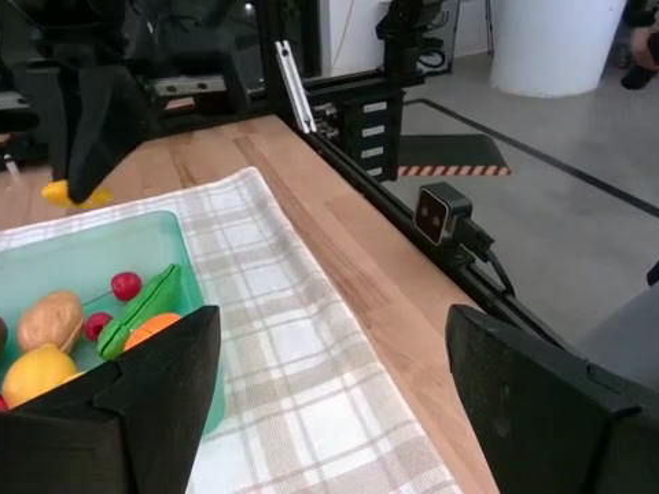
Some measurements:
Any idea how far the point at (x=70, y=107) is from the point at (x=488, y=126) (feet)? 9.7 feet.
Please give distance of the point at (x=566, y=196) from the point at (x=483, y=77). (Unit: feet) 6.4 feet.
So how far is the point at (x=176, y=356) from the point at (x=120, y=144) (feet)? 0.7 feet.
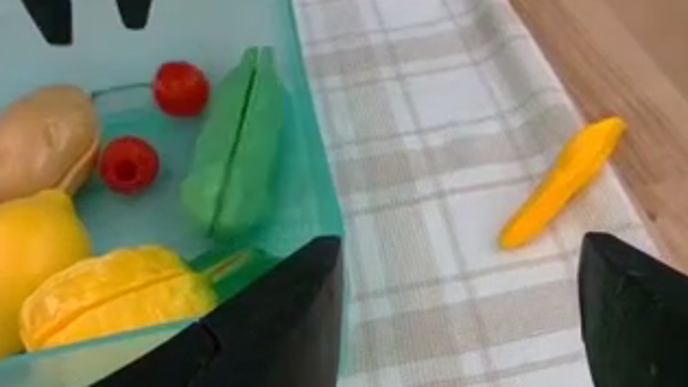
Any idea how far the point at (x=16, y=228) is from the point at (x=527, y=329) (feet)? 0.6 feet.
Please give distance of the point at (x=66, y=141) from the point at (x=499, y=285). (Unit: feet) 0.6 feet.
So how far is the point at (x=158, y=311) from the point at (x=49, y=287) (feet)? 0.1 feet.
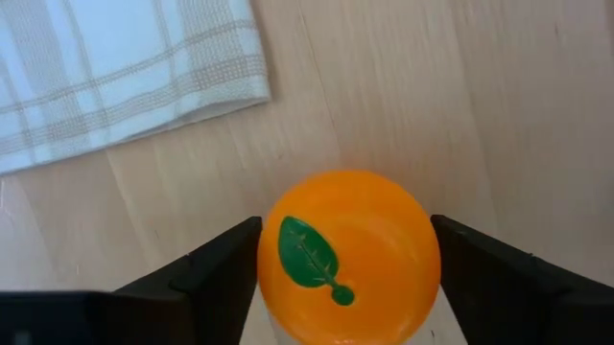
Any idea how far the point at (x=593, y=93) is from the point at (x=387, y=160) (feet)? 0.2 feet.
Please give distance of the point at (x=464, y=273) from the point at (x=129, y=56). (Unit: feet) 0.4 feet.
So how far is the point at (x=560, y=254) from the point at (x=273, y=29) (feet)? 0.4 feet.
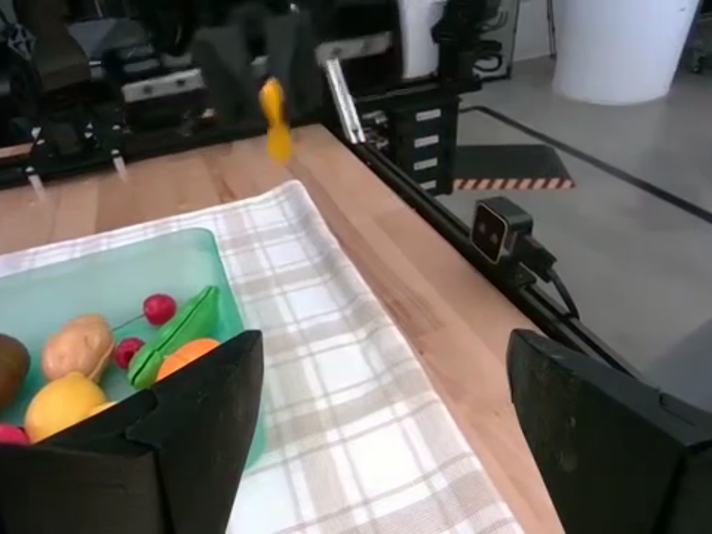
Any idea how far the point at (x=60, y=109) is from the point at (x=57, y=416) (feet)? 1.6 feet.
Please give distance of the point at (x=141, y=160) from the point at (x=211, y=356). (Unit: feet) 2.2 feet.
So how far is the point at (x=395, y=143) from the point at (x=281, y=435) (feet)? 2.0 feet.
